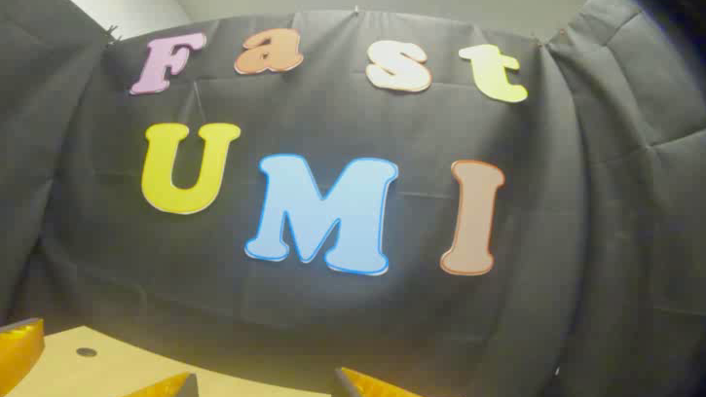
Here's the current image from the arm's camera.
The spot at pixel 444,373 has a depth from the camera of 64.6 cm.
Along the camera's viewing axis, the spot at pixel 145,52 is 102.4 cm out.
When the spot at pixel 183,307 and the spot at pixel 228,44 are compared by distance to the camera, the closer is the spot at pixel 183,307.
The spot at pixel 28,112 sits 64.0 cm from the camera.
From the viewpoint of this photo, the spot at pixel 470,167 is 80.4 cm away.
The range from the camera to the spot at pixel 238,95 is 92.7 cm.
The real-world distance between the spot at pixel 228,44 and the spot at pixel 145,52 is approximately 41.4 cm.
